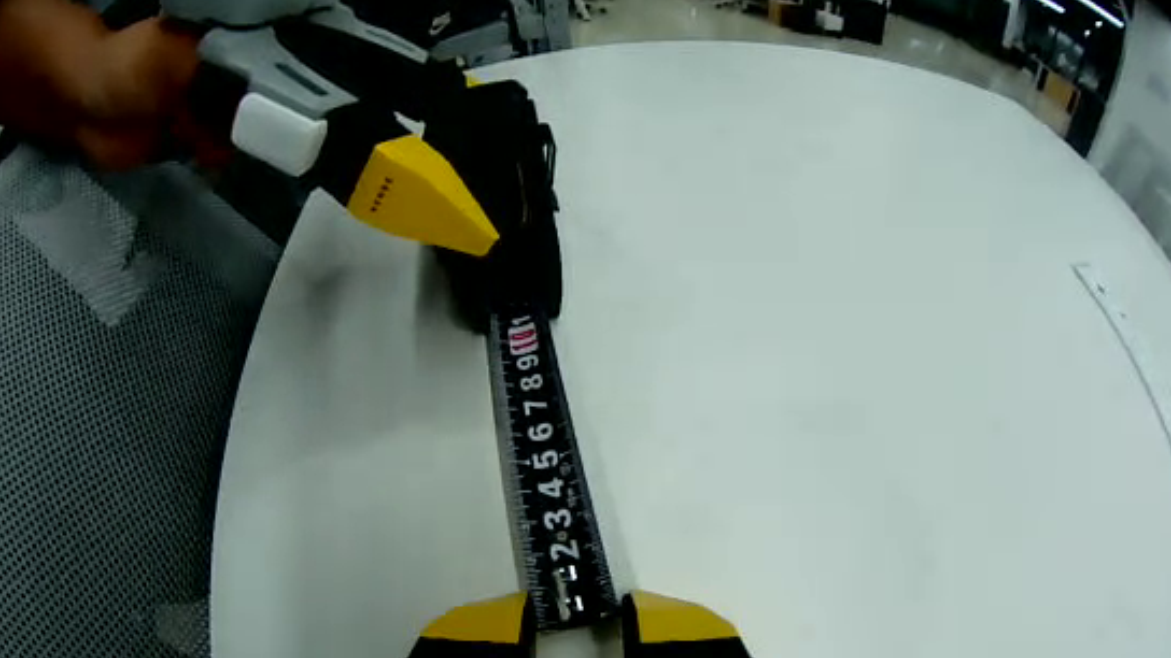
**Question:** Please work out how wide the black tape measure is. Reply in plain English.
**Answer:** The black tape measure is roughly 2.5 cm across.

